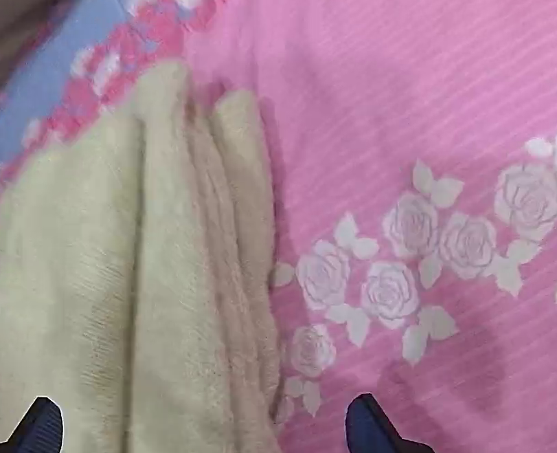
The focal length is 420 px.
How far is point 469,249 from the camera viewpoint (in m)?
0.134

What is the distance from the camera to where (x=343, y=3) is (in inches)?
7.14

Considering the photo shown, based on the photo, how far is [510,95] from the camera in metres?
0.135

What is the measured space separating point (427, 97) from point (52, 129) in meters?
0.311

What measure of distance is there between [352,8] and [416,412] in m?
0.170

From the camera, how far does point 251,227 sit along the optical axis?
0.553 ft

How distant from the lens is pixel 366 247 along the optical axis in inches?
6.08

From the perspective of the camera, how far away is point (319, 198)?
0.556 feet

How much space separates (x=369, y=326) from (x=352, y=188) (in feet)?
0.173

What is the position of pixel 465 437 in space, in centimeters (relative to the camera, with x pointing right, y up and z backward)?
(6.5, -6.5, -11.7)

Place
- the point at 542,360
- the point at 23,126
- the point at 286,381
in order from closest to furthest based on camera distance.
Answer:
the point at 542,360 < the point at 286,381 < the point at 23,126

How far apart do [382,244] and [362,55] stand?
0.272 ft

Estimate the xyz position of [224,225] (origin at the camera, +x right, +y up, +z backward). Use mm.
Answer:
(-20, 0, -160)

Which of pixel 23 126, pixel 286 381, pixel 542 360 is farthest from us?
pixel 23 126

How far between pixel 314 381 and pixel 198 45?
0.196 meters

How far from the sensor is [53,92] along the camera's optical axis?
349mm

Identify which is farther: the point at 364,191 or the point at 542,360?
the point at 364,191

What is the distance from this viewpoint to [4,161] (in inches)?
15.32

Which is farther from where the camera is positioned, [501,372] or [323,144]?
[323,144]

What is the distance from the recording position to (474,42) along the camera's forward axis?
0.147 meters

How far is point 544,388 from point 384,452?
64mm

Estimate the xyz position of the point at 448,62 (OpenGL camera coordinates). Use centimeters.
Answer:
(7.0, 6.7, -15.3)

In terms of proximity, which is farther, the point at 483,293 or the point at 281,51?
the point at 281,51
